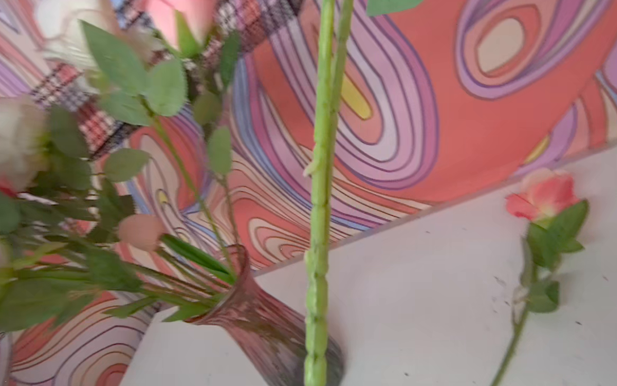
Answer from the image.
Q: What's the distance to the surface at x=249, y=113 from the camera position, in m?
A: 0.595 m.
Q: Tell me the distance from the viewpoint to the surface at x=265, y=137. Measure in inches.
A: 24.1 in.
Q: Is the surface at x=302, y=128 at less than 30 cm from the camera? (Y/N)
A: N.
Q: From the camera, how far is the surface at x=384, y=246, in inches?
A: 23.5 in.
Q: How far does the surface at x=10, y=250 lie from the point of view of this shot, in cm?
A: 28.6 cm.
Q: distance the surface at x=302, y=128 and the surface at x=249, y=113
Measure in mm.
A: 90 mm.
